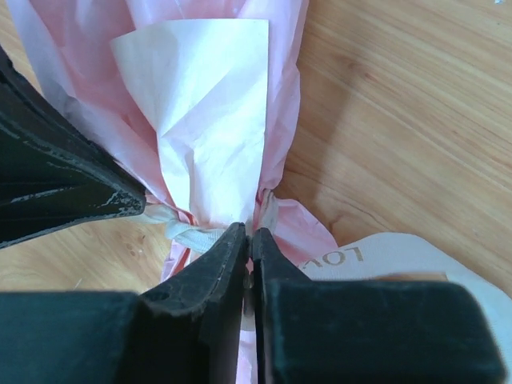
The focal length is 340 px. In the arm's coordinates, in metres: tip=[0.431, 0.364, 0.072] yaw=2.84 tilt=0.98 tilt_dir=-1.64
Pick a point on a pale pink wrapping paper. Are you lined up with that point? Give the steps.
Pale pink wrapping paper: at (67, 28)
Where the gripper would land if lowered vertically: (249, 231)
Error right in the picture: about -0.084 m
Error up in the picture: about 0.096 m
Picture right, in the arm's axes = (cos(yaw), sin(yaw)) = (cos(2.84), sin(2.84)) = (-0.955, 0.297)
Picture up, in the arm's axes = (-sin(yaw), cos(yaw)) = (-0.297, -0.955)
Move = error right * picture right + error up * picture up = -0.084 * (-0.955, 0.297) + 0.096 * (-0.297, -0.955) = (0.052, -0.117) m
Goal = tip + move = (0.431, 0.364) + (0.052, -0.117) = (0.483, 0.247) m
Length of the move = sqrt(0.052^2 + (-0.117)^2) = 0.128 m
Lined up (within 0.02 m)? 0.128 >= 0.02, so no
